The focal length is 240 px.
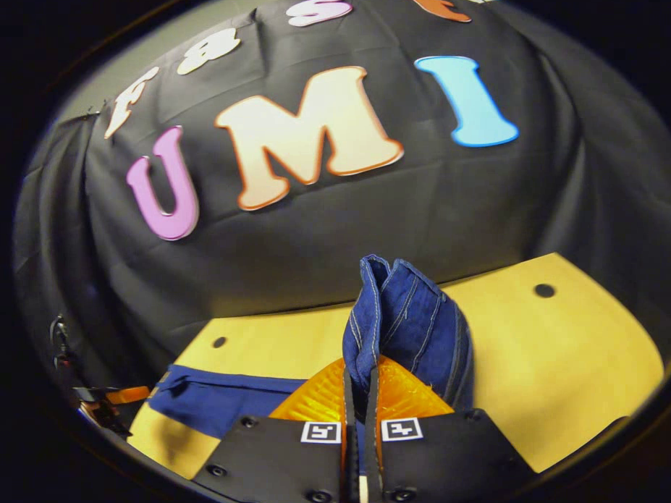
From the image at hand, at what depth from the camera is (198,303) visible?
62.7 centimetres

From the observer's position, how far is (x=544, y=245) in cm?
42.6

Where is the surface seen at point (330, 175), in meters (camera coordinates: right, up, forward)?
(-0.012, 0.162, 0.417)

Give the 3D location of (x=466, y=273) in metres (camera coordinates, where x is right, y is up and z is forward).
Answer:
(0.306, -0.057, 0.481)

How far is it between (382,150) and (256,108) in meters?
0.283

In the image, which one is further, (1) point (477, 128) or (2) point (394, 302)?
(1) point (477, 128)

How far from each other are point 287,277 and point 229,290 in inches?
7.55

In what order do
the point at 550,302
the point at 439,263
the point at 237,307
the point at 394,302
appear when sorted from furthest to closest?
the point at 237,307
the point at 439,263
the point at 550,302
the point at 394,302

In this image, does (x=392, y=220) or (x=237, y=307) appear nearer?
(x=392, y=220)

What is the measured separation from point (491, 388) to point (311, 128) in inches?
22.52

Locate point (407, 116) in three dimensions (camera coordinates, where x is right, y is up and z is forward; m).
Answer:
(0.128, 0.292, 0.354)

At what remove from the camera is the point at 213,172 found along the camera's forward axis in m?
0.436

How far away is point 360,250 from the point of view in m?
0.480

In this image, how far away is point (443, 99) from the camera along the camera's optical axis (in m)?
0.324

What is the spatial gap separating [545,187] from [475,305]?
0.374 meters

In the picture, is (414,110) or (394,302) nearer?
(394,302)

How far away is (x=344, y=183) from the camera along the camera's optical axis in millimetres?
422

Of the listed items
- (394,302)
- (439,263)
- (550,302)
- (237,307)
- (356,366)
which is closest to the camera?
(356,366)

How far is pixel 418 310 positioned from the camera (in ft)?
0.511

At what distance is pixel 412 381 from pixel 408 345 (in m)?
0.052

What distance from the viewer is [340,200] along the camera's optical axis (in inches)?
17.23

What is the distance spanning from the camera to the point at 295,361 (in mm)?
412

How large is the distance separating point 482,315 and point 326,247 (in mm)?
351
